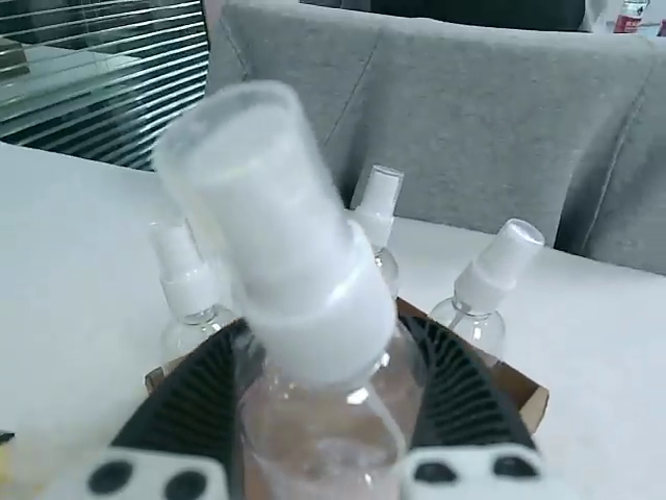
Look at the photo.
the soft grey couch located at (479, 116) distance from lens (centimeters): 40.2
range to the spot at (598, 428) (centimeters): 29.8
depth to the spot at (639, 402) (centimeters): 31.6
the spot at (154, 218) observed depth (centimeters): 47.2
